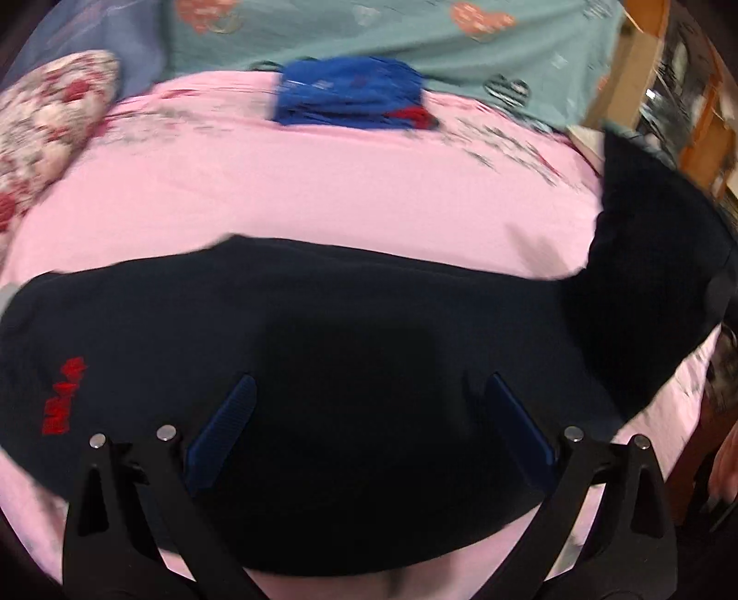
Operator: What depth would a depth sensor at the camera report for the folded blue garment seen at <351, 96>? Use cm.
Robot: roughly 30.1 centimetres
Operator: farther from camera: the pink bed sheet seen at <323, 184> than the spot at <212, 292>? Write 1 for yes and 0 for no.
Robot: 1
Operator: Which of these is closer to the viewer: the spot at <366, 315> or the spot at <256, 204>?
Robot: the spot at <366, 315>
